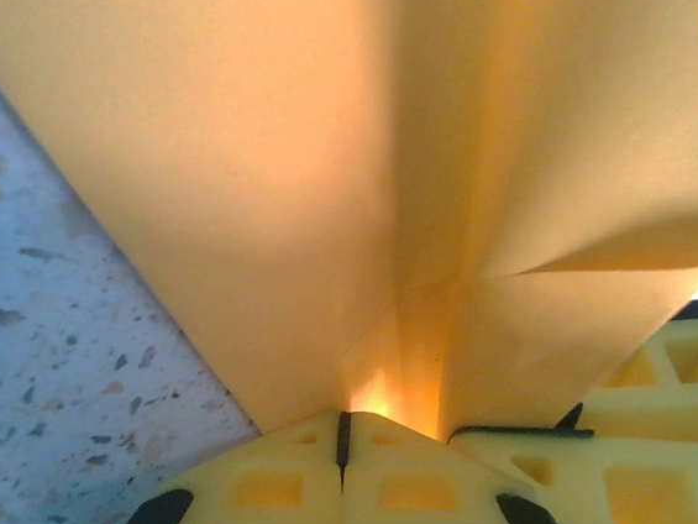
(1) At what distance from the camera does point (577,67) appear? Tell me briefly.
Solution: 2.8 inches.
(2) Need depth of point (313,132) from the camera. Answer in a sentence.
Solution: It's 2.6 inches away.
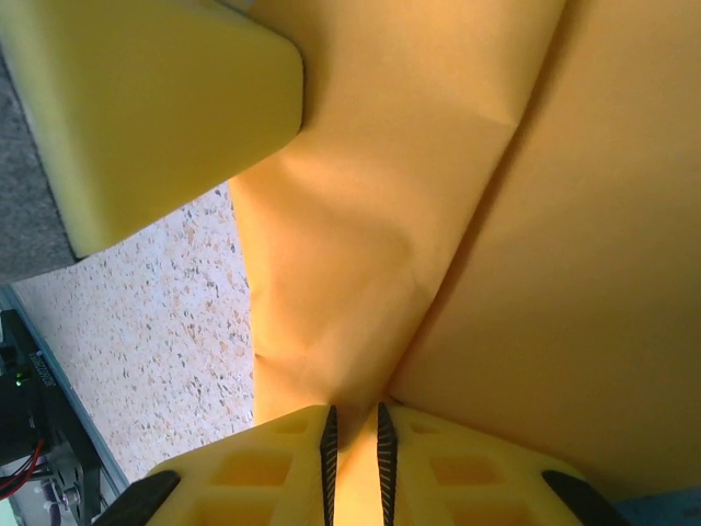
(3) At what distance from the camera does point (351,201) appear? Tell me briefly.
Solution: 3.2 inches.
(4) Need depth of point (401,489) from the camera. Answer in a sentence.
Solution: It's 2.4 inches away.
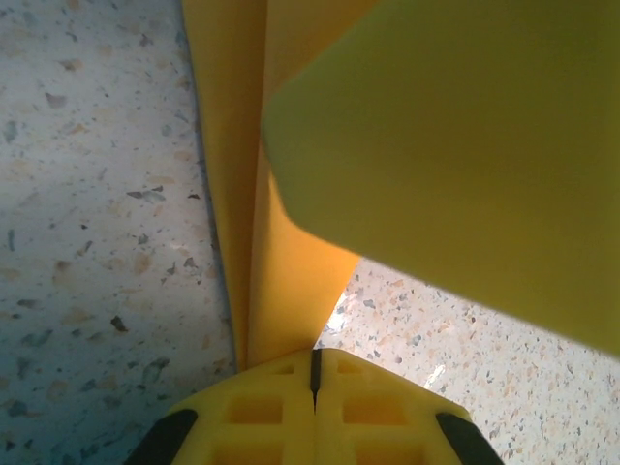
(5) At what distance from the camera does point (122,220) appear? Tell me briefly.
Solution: 2.9 inches.
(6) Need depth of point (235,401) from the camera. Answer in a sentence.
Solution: It's 2.7 inches away.
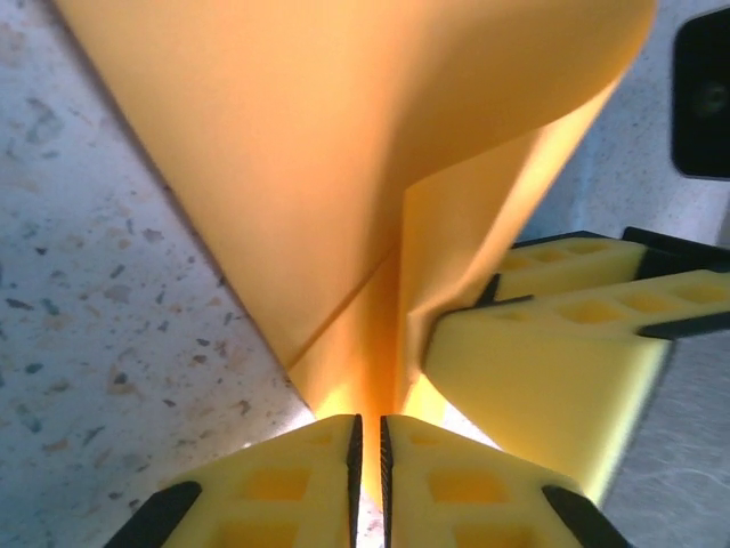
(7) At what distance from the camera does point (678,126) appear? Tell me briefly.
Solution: 5.2 inches.
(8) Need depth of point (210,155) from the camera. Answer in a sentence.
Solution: It's 2.7 inches away.
